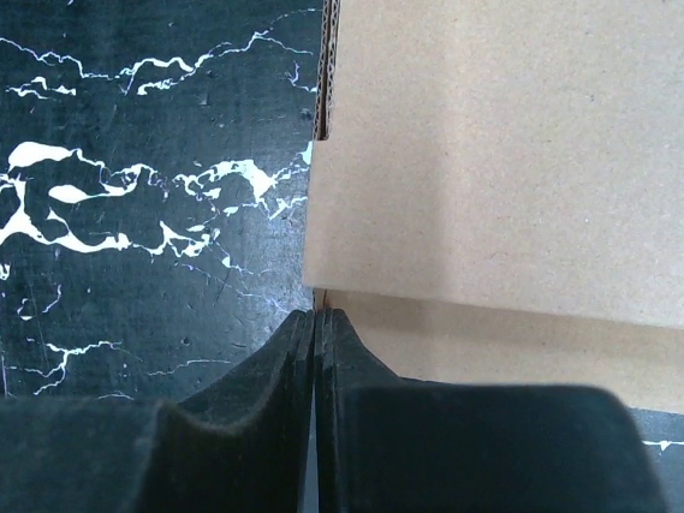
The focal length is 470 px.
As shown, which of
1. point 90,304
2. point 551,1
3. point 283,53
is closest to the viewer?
point 551,1

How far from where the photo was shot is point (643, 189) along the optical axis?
0.416 feet

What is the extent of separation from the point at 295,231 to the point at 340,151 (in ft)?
0.121

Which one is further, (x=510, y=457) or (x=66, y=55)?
(x=66, y=55)

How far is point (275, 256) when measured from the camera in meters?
0.165

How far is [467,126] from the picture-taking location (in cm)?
13.2

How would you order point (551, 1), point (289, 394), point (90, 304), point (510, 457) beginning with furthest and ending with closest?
point (90, 304) → point (551, 1) → point (289, 394) → point (510, 457)

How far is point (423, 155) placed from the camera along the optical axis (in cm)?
13.4

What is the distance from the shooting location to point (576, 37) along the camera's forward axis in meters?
0.125

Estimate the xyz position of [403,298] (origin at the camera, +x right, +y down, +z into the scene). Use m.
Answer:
(0.019, 0.013, 0.147)

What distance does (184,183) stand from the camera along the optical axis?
167 millimetres

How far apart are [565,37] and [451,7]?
0.103 feet

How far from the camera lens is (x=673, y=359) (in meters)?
0.139

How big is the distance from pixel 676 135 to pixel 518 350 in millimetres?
73

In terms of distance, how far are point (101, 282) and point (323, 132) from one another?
10.3cm

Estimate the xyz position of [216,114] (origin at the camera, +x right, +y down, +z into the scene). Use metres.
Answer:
(-0.043, -0.049, 0.163)

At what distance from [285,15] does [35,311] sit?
0.145 m

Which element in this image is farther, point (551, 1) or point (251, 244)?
point (251, 244)

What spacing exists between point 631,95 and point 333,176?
8.3 cm

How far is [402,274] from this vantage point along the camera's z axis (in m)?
0.140

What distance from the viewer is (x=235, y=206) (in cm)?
16.6

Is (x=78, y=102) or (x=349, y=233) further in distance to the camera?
(x=78, y=102)

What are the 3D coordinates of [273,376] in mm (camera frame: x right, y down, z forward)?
(-13, 22, 87)
